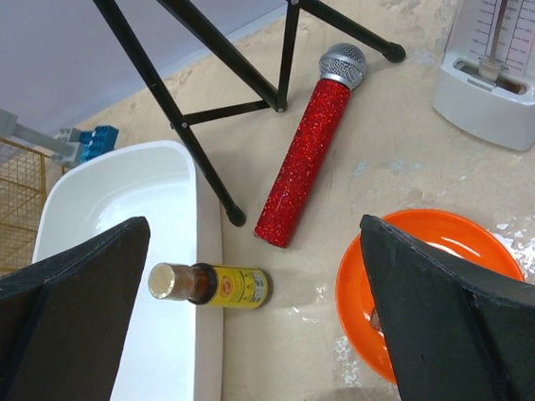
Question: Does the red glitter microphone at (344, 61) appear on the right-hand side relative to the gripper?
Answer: yes

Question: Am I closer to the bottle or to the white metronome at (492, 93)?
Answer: the bottle

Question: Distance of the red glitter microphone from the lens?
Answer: ~38.3 cm

